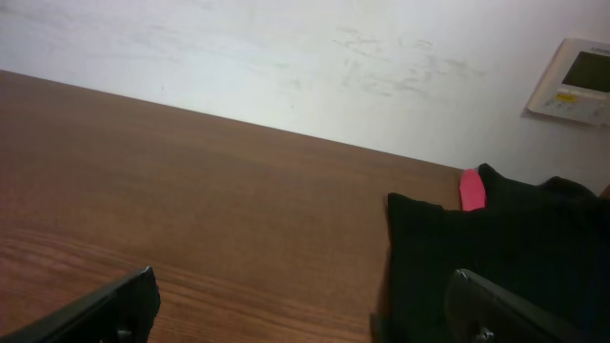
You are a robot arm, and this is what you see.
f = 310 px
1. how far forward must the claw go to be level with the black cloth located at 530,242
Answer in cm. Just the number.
25.9
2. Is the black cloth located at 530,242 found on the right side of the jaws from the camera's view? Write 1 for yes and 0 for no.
1
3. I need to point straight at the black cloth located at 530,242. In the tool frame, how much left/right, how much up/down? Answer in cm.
29.9 to the right, 18.3 down
